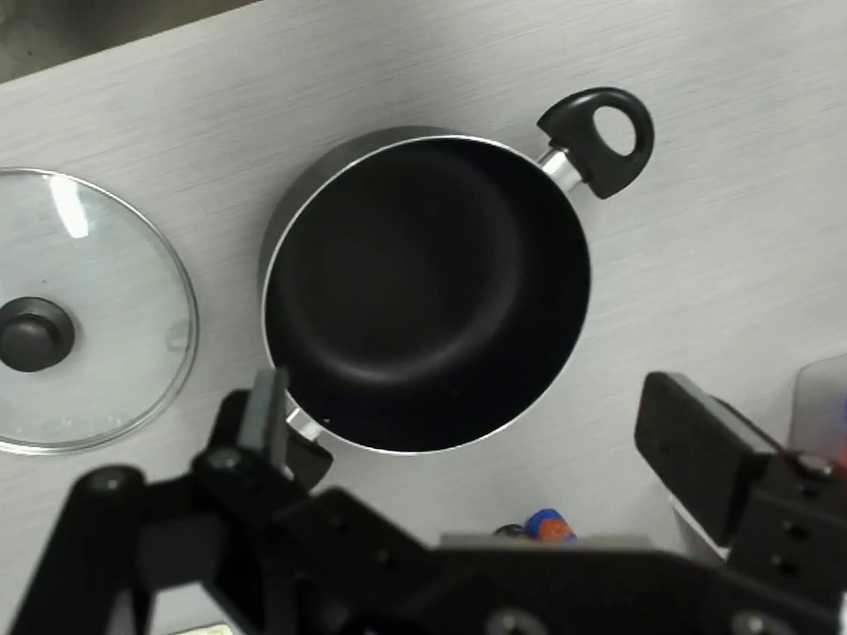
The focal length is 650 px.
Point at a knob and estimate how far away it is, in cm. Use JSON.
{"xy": [33, 327], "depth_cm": 47.4}
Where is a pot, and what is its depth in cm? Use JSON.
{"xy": [425, 270], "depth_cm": 54.9}
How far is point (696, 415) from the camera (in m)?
0.137
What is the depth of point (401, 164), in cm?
50.7
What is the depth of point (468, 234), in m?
0.531
